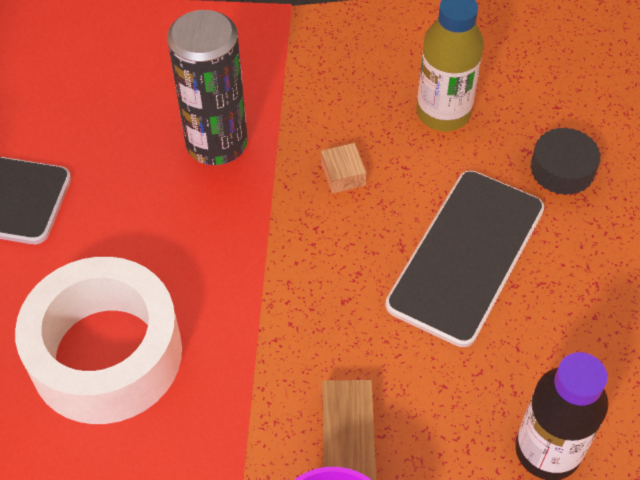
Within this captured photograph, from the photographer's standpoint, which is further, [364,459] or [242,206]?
[242,206]

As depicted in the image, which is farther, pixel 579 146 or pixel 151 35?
pixel 151 35

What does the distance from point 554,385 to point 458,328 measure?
13.8cm

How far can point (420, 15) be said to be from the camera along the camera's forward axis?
98.5 centimetres

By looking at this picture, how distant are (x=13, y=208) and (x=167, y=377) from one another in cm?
20.7

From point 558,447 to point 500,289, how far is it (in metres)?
0.159

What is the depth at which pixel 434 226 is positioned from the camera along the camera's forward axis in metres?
0.842

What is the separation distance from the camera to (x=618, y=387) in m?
0.773

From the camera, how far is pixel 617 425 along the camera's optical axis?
0.756 metres

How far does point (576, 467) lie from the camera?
728 mm

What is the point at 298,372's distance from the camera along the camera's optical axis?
30.71 inches

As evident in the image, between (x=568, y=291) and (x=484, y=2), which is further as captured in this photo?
(x=484, y=2)

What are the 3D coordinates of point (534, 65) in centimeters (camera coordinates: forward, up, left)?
(94.9, 15.7, -19.3)

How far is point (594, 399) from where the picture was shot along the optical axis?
2.125ft

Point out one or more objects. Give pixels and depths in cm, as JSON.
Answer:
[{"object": "phone", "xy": [465, 258], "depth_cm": 82.5}, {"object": "can", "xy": [209, 85], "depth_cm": 80.0}]

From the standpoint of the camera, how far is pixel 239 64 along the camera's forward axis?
813 mm

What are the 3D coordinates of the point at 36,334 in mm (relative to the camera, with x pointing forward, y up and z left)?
(743, -67, 200)

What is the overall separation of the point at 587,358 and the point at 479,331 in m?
0.147
